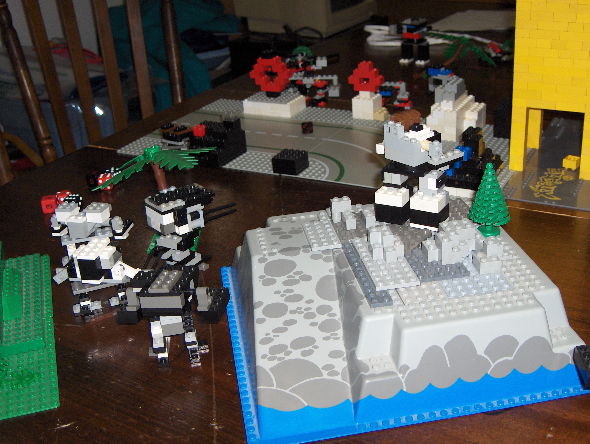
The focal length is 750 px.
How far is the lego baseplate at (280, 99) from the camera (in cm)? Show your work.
Opposite edges: (244, 100), (300, 93)
Actual span ≈ 8.6 cm
Apparent span = √((300 - 244)² + (100 - 93)²) = 56 px
Depth = focal length × actual span / apparent span = 750 × 8.6 / 56 = 115.2 cm
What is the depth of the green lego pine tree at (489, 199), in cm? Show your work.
Opposite edges: (487, 163), (507, 222)
Actual span ≈ 4.9 cm
Apparent span = √((507 - 487)² + (222 - 163)²) = 62 px
Depth = focal length × actual span / apparent span = 750 × 4.9 / 62 = 59.3 cm
